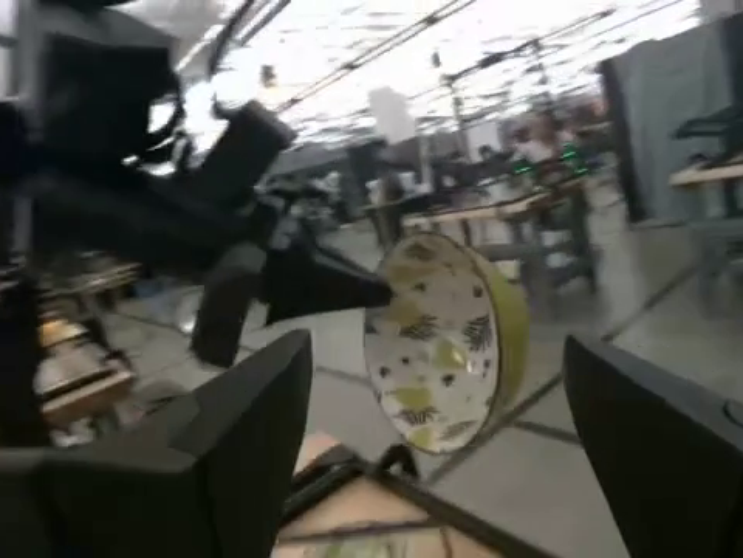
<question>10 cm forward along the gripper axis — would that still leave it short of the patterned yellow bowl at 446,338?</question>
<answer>Yes.</answer>
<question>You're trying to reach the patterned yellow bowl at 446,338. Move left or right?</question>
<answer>Right.</answer>
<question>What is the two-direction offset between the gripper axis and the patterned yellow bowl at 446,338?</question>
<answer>2.4 cm to the right, 9.1 cm down.</answer>
